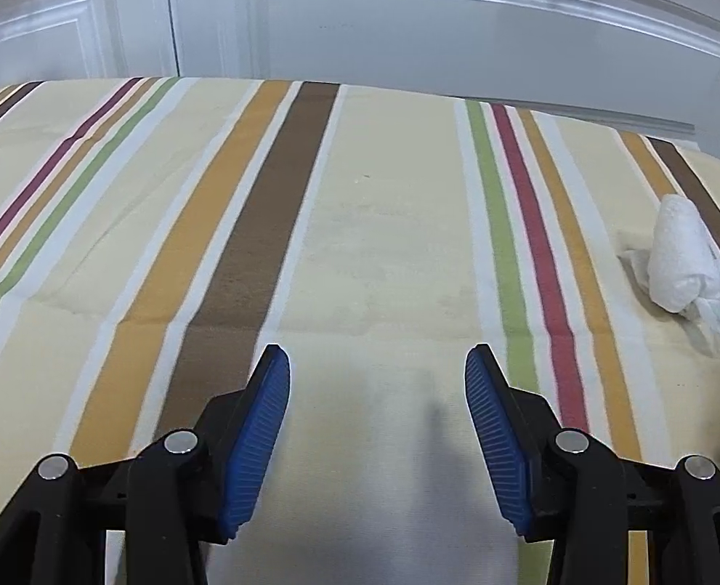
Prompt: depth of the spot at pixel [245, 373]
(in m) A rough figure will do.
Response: Approximately 0.16 m.

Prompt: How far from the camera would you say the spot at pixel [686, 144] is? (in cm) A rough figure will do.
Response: I'd estimate 52 cm.

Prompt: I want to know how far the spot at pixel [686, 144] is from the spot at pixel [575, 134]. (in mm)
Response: approx 412 mm

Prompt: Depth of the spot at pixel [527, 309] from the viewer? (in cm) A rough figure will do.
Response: I'd estimate 19 cm.

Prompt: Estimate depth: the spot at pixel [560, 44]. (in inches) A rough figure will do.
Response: 16 in or so.

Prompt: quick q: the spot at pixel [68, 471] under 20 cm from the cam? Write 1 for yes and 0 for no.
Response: 1

